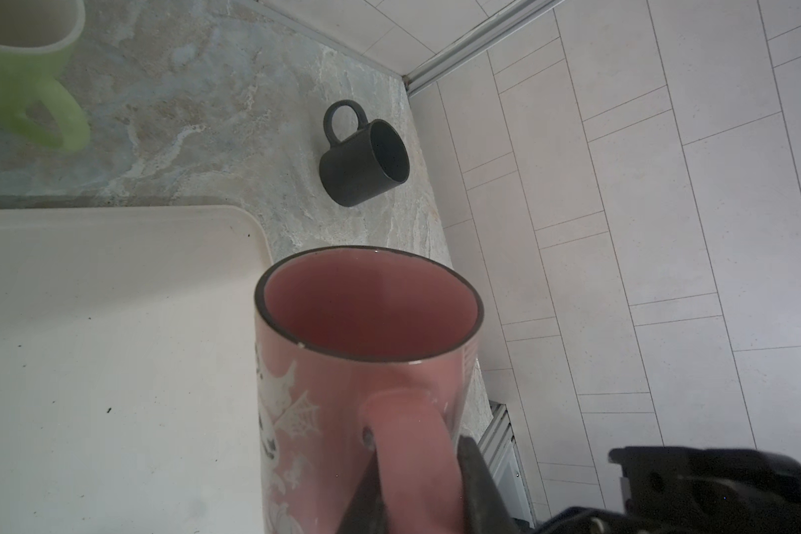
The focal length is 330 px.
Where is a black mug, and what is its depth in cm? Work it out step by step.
Pixel: (364, 163)
Edges: (319, 166), (395, 130)
Apparent span = sqrt((395 - 319)**2 + (166 - 130)**2) = 84 px
True span ~ 11.3 cm
Depth = focal length * true span / apparent span = 330 * 11.3 / 84 = 44.4 cm
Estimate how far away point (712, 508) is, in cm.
9.4
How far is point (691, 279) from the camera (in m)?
0.58
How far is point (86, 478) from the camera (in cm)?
22.1
